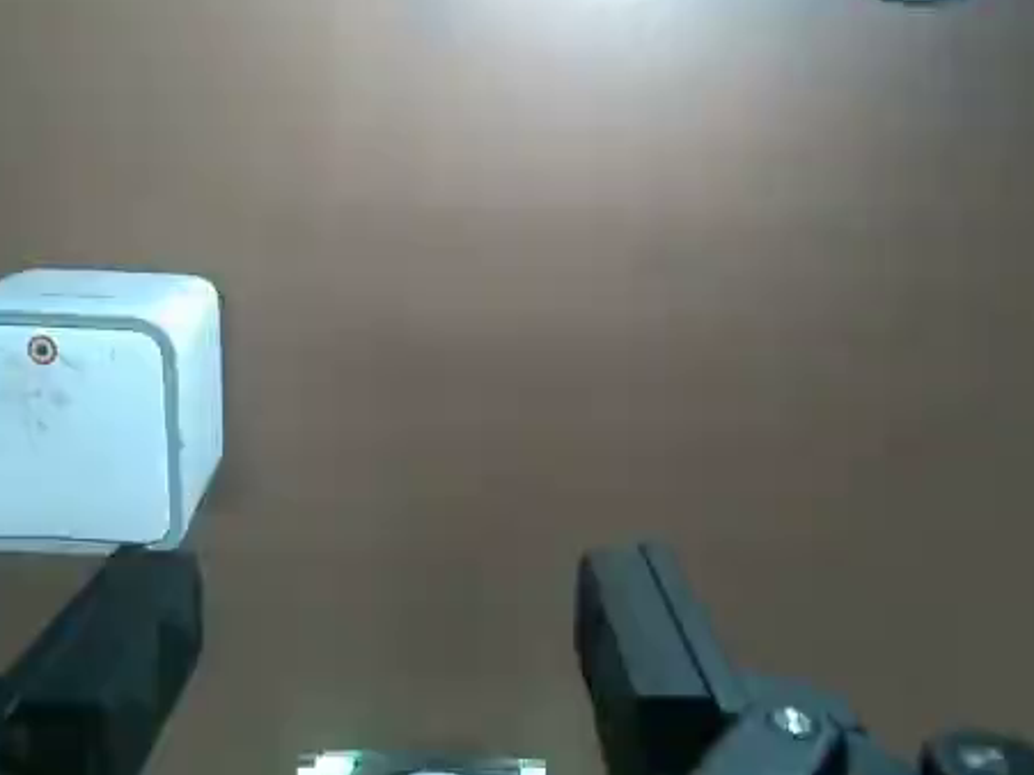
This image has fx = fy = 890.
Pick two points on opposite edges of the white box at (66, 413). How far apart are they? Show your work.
Real span ~ 17.2 cm
Edge pixels: (66, 271), (66, 551)
Span in pixels = 551 - 271 = 280 px
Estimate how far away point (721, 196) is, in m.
0.583
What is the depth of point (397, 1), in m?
0.552
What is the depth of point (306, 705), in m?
0.691
